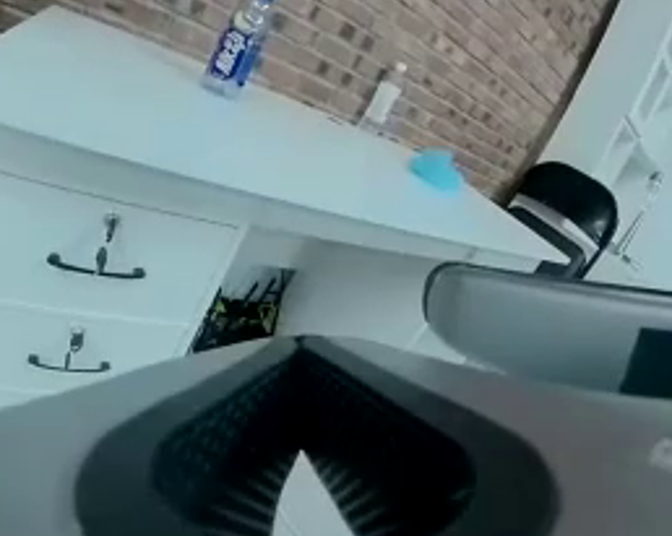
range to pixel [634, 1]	48.7 in
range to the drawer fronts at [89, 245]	15.4 in
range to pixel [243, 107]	24.4 in
